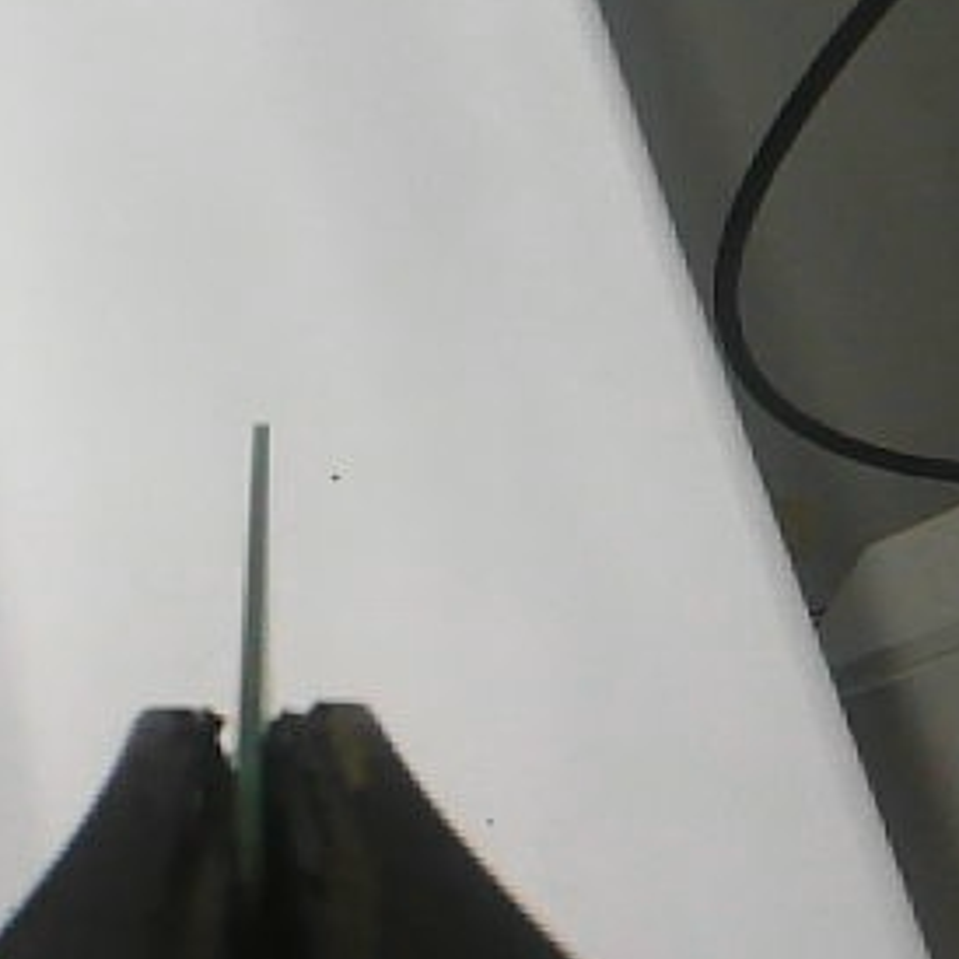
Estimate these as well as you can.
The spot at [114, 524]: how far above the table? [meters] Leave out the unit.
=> 0.000
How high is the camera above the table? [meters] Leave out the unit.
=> 0.312
